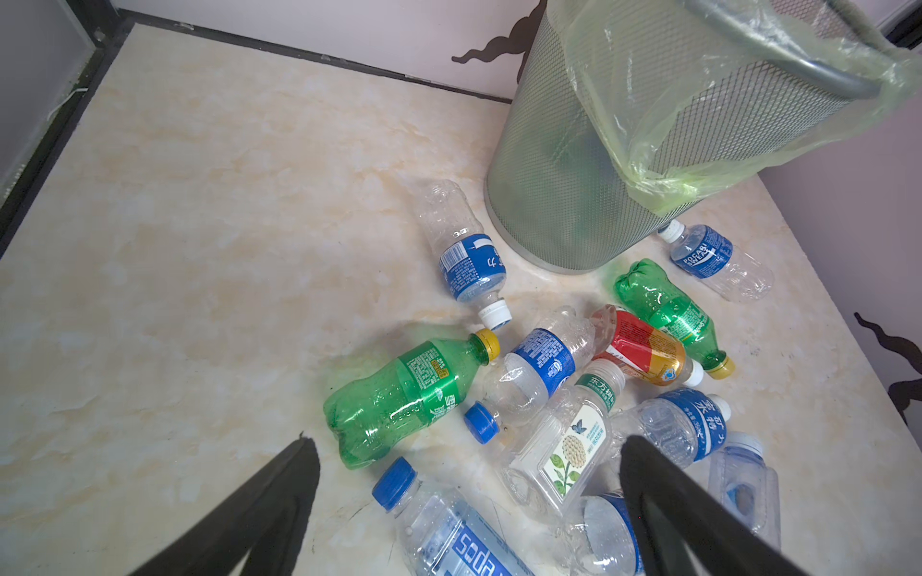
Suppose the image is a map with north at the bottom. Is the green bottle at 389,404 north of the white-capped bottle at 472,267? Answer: yes
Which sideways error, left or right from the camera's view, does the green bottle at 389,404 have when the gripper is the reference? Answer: left
